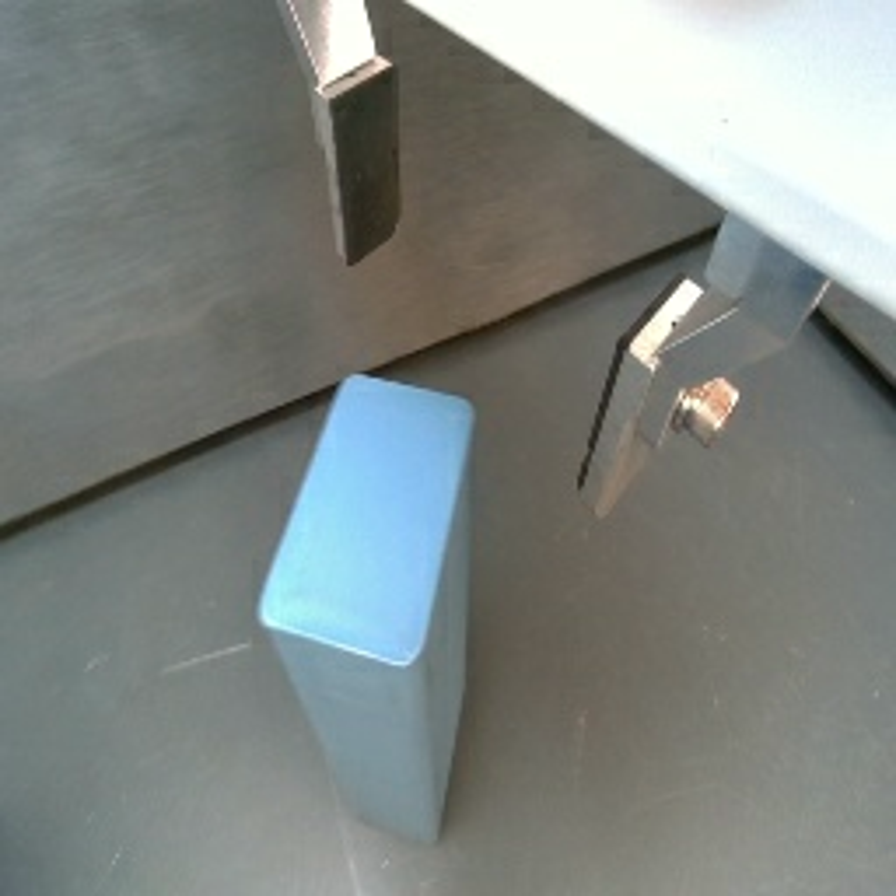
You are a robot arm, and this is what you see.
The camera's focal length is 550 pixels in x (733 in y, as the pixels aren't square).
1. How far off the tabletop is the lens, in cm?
17.6 cm.
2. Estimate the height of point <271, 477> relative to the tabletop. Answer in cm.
0.0 cm.
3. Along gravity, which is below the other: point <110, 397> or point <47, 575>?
Point <47, 575>.
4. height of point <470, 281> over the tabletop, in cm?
1.9 cm.
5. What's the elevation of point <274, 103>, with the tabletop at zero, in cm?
7.5 cm.
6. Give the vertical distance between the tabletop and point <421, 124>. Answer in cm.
6.1 cm.
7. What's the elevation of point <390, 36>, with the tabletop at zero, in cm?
8.3 cm.
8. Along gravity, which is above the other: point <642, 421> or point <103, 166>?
Point <642, 421>.
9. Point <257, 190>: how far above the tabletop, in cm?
5.8 cm.
